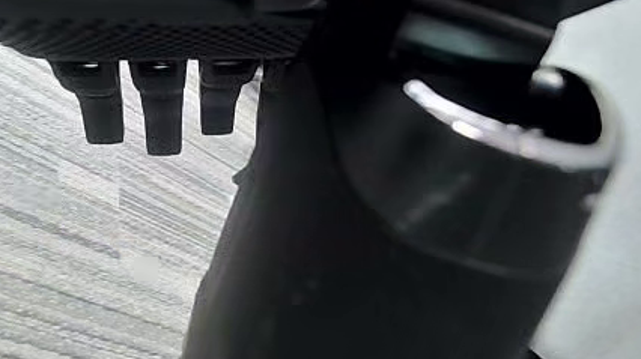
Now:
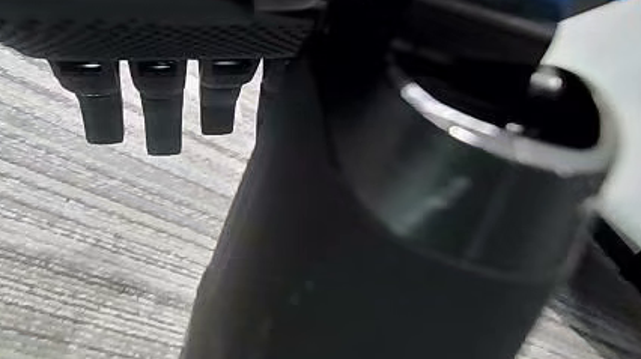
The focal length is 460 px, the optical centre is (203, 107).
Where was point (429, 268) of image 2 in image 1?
on the gripper
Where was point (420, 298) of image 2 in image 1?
on the gripper
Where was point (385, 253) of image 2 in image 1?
on the gripper
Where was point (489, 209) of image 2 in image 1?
on the gripper
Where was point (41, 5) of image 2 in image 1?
on the gripper
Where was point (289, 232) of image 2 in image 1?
on the gripper
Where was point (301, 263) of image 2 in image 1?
on the gripper
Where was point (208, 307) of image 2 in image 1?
on the gripper
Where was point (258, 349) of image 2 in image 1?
on the gripper
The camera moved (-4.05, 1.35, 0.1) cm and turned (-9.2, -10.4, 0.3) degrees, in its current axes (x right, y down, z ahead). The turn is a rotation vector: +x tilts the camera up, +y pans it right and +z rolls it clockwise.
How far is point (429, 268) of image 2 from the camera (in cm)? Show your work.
Same point in image 1: it moves with the camera, so can't triangulate
Estimated depth ~ 5.2 cm
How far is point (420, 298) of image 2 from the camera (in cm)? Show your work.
Same point in image 1: it moves with the camera, so can't triangulate
Estimated depth ~ 5.4 cm
